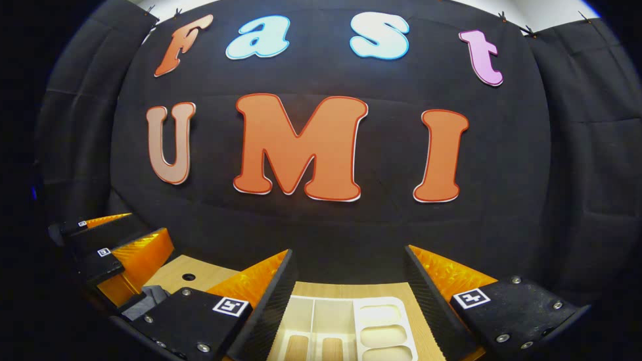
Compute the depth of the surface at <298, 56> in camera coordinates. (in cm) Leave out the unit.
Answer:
47.1
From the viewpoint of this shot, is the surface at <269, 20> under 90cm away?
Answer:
Yes
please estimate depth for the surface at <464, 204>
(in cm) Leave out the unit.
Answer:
52.8
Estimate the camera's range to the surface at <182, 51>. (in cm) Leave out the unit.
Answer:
49.3
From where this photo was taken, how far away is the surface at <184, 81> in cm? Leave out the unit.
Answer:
51.0
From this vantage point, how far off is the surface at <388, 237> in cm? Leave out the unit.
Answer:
57.3
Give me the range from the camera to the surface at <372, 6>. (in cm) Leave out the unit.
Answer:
42.3
